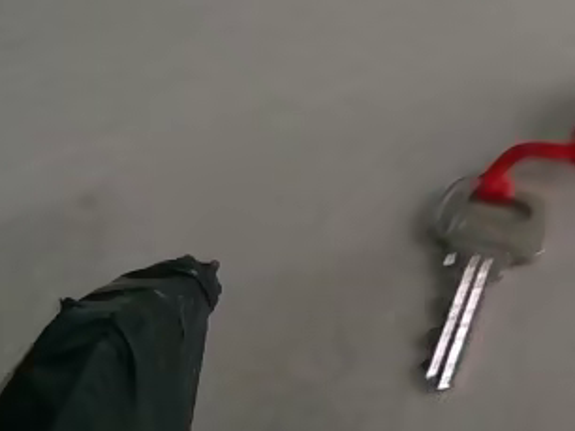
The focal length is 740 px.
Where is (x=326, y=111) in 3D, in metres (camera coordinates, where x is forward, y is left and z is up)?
(0.185, -0.010, 0.026)

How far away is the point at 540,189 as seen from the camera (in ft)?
0.521

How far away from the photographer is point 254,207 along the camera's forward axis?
16.5 centimetres

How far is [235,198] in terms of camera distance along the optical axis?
16.7 centimetres

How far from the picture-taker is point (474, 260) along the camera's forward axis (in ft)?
0.484

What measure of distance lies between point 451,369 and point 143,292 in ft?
0.220

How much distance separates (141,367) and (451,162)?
10.9 cm

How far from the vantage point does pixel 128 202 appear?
6.67 inches

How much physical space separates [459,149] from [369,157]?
0.070ft

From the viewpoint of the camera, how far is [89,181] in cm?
17.6

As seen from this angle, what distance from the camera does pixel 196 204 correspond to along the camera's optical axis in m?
0.167

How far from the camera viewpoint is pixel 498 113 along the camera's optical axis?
178 millimetres

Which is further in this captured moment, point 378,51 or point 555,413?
point 378,51

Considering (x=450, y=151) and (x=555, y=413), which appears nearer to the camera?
(x=555, y=413)

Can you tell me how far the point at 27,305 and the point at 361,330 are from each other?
65 mm

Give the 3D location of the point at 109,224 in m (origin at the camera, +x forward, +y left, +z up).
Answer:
(0.165, 0.037, -0.002)

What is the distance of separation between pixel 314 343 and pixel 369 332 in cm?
1.1

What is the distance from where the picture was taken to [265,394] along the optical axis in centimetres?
13.1

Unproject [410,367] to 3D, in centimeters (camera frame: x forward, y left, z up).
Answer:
(13.3, -2.2, -2.8)

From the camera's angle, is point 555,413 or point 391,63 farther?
point 391,63
